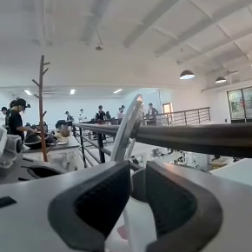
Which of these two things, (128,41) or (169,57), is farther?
(169,57)

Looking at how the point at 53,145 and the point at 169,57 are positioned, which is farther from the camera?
the point at 169,57

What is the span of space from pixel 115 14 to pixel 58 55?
2178mm

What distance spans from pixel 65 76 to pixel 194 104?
524.6cm

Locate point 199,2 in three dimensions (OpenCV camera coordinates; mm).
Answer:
(1821, -3054, 2055)

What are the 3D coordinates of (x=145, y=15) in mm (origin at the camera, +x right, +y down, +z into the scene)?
(486, -3037, 2786)

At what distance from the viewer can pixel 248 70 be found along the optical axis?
3541 mm

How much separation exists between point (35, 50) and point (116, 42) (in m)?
2.73

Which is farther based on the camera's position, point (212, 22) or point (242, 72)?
point (242, 72)

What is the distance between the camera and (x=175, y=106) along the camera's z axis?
5.12m

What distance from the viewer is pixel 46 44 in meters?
3.25

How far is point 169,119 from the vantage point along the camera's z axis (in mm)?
5180

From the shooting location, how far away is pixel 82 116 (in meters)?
5.19

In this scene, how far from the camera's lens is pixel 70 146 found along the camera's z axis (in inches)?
72.44

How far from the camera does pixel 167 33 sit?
347.1 centimetres

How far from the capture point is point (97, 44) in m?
3.90

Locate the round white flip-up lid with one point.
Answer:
(126,130)

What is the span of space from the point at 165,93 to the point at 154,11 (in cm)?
318.1
